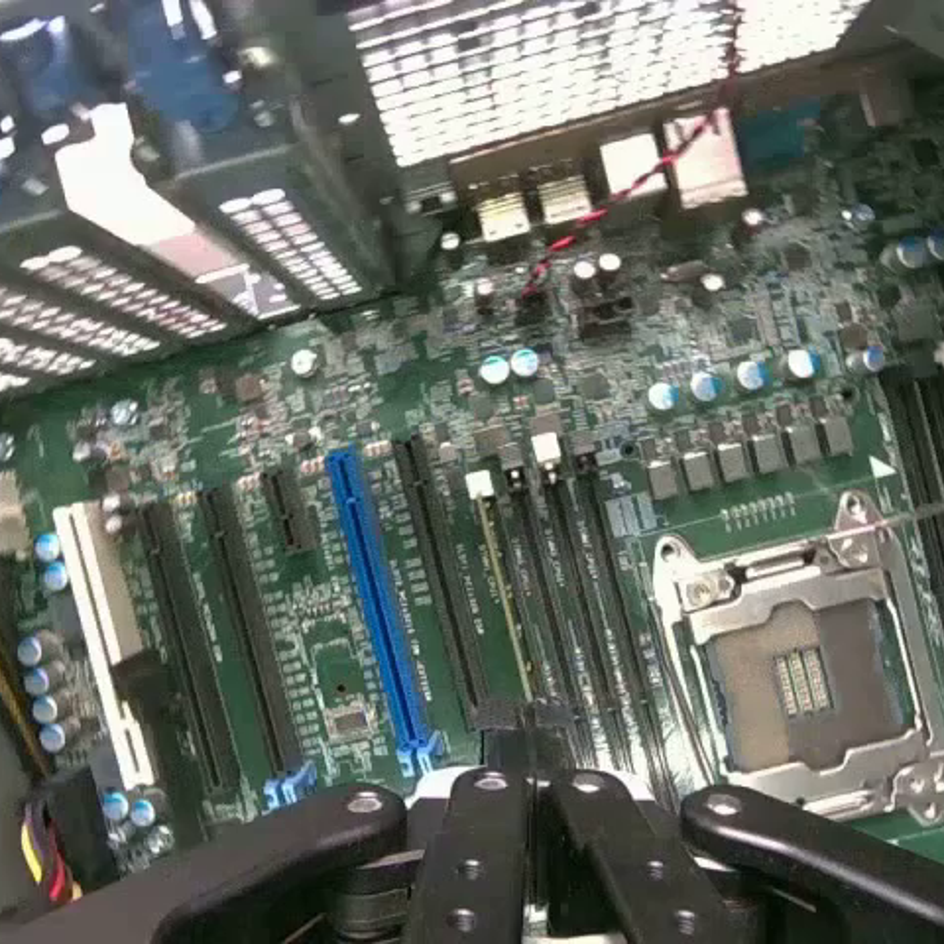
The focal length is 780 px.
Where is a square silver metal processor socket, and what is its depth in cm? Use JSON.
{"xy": [799, 640], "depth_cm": 23.0}
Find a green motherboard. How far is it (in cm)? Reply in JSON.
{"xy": [392, 512], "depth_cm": 23.8}
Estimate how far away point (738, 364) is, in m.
0.232
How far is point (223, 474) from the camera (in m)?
0.241
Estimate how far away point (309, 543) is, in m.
0.240
